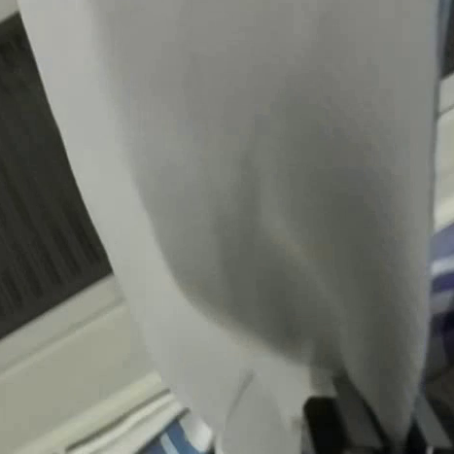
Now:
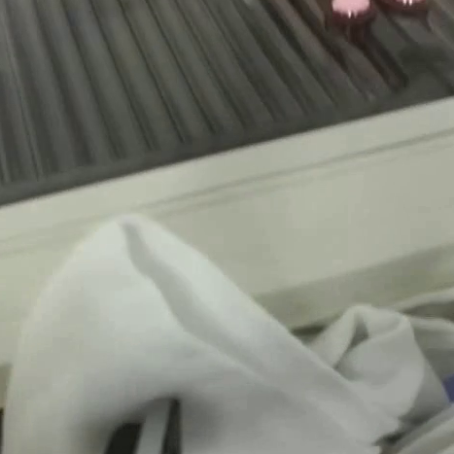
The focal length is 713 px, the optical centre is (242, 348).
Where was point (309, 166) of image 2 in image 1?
[160, 272]
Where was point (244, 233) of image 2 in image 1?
[130, 334]
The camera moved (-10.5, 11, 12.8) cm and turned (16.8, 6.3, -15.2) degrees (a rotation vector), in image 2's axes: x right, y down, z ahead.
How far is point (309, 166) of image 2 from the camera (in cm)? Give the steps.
In image 1: (160, 272)
Lens distortion: small
Without the rotation = (160, 272) rotated by (-16.8, -6.3, 15.2) degrees = (74, 451)
Parallax in y = 451 − 166 = 285 px
Pixels from centre = 451 − 348 = 103 px
Depth = (focal length × move down − pixels from centre × move ahead) / parallax = (713 × 11 − 103 × 12.8) / 285 = (7843 − 1318.4) / 285 = 6524.6 / 285 = 22.9 cm
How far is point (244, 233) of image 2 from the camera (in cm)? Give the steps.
In image 1: (130, 334)
Lens distortion: small
Without the rotation = (130, 334) rotated by (-16.8, -6.3, 15.2) degrees = (23, 506)
Parallax in y = 506 − 233 = 273 px
Pixels from centre = 506 − 348 = 158 px
Depth = (focal length × move down − pixels from centre × move ahead) / parallax = (713 × 11 − 158 × 12.8) / 273 = (7843 − 2022.4) / 273 = 5820.6 / 273 = 21.3 cm
